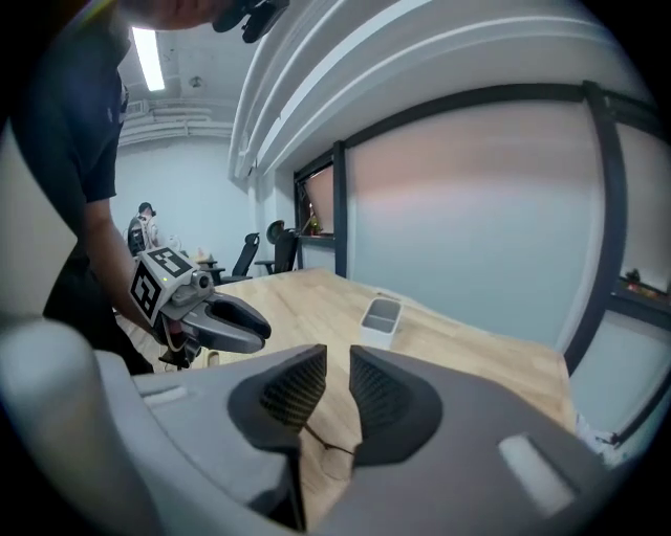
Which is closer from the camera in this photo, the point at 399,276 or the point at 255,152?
the point at 399,276

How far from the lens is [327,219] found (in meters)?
1.755

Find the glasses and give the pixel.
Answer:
(327, 445)

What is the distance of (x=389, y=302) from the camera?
1.530 feet

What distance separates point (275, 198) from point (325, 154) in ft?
2.899

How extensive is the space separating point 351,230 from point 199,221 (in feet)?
7.821

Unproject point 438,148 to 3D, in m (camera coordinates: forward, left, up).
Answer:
(0.678, -0.581, 0.679)

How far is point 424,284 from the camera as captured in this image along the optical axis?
942mm

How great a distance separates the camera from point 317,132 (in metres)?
1.032

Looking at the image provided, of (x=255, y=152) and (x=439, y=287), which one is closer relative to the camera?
(x=439, y=287)

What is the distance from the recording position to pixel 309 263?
2.167 metres

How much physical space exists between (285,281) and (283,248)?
36.5 centimetres

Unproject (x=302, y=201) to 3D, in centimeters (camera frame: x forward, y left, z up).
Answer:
(205.0, 47.0, 90.2)

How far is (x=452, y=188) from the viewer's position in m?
0.694

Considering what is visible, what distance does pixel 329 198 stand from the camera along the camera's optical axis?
163.8 centimetres

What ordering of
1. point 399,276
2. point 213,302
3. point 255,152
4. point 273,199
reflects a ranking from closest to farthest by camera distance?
1. point 213,302
2. point 399,276
3. point 255,152
4. point 273,199

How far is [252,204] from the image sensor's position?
2.290 m

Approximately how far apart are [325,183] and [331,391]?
179.7 cm
